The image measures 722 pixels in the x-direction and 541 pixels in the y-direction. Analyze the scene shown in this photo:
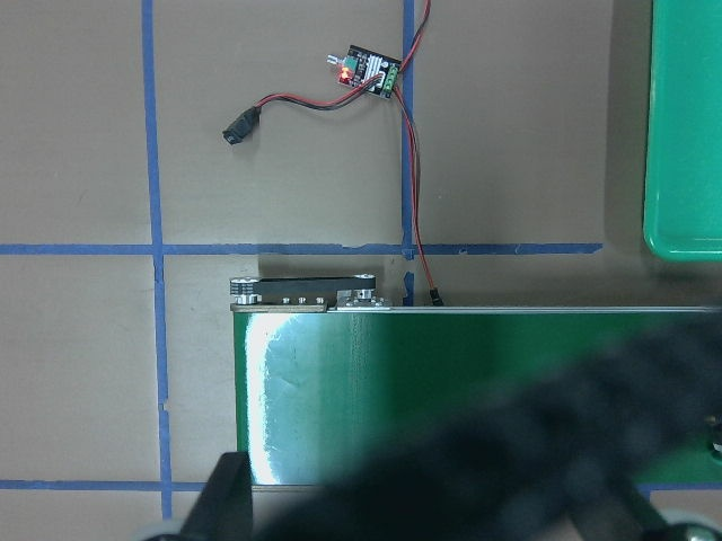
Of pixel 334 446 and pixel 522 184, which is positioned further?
pixel 522 184

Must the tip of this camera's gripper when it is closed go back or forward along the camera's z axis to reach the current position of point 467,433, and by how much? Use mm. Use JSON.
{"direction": "forward", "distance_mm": 27}

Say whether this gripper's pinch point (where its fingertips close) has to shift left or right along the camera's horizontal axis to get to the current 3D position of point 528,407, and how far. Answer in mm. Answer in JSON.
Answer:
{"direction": "right", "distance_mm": 56}

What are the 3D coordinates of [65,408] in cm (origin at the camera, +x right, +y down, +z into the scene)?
(-29.6, 13.5, 51.9)

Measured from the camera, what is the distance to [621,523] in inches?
4.51

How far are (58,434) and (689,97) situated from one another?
2.268 ft

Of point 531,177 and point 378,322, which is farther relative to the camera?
point 531,177

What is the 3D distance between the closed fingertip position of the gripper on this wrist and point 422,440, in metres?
0.023

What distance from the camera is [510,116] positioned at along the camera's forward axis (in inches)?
19.27

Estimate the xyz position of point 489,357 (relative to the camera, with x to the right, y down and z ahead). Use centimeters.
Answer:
(10.4, 7.1, 43.8)

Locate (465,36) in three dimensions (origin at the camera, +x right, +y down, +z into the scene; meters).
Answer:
(0.093, -0.218, 0.483)

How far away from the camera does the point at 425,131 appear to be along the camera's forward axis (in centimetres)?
49.1

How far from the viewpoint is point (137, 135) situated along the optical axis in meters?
0.493

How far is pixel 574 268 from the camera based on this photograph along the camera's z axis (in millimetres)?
503

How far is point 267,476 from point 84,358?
0.223m

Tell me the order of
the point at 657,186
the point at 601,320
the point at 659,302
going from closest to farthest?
the point at 601,320 → the point at 657,186 → the point at 659,302

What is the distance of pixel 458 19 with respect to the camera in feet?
1.579

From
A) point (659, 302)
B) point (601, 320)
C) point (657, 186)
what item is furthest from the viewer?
point (659, 302)

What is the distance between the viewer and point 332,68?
485 millimetres

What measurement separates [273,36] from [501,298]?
1.070 feet

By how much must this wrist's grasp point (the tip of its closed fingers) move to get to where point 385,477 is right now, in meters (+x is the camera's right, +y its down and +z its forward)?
(-0.006, 0.008, 0.007)

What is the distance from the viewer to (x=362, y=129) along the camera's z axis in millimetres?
491

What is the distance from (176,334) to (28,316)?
14.6cm

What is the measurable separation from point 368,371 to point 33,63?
0.422 meters

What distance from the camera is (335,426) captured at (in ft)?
1.459

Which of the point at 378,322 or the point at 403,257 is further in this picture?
the point at 403,257

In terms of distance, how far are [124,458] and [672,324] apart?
0.526m
